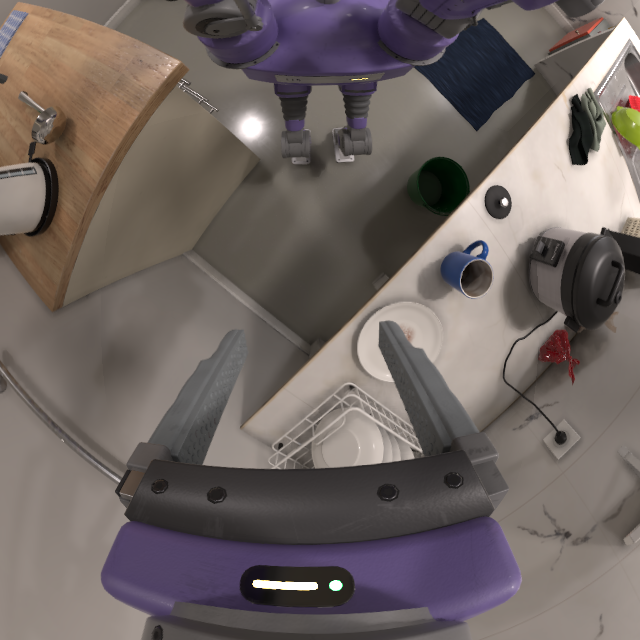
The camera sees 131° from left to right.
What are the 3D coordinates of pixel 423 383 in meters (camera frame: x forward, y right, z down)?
(0.101, 0.040, 0.025)

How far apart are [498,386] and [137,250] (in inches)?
46.18

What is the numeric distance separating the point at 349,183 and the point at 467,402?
1.050 meters

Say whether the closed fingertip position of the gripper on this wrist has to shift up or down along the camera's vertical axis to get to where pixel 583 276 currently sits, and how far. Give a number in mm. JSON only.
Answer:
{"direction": "up", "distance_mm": 96}

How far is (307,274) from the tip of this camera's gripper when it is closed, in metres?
1.219

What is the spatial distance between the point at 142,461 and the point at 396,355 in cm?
11.2

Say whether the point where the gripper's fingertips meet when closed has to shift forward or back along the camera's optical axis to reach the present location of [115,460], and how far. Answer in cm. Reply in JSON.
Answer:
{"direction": "forward", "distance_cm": 21.4}

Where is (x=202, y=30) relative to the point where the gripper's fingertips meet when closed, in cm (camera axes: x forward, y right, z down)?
(7.3, -18.2, -47.1)

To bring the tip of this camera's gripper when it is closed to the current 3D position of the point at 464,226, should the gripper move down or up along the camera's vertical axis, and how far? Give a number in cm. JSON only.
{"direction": "up", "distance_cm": 21.0}

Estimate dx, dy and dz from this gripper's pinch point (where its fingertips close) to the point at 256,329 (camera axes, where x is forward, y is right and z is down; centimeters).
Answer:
(105.9, -27.9, 3.2)

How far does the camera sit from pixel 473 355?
634 millimetres

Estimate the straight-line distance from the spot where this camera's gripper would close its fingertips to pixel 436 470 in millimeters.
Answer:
121

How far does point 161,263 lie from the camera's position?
3.332 ft

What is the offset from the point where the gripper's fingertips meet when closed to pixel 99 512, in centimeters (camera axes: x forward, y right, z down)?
(11.4, -36.5, 31.2)

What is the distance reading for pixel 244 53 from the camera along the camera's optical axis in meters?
0.341

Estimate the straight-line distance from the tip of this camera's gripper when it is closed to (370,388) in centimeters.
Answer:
53.2

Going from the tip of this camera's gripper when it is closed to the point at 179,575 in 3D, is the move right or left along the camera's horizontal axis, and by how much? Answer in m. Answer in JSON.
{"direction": "left", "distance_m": 0.020}

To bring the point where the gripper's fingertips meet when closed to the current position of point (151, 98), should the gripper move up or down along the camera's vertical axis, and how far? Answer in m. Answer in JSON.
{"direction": "up", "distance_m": 0.401}

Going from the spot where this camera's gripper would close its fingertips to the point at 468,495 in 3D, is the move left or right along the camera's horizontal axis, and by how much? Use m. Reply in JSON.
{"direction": "right", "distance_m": 0.036}

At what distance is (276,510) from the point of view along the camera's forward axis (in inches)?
1.85
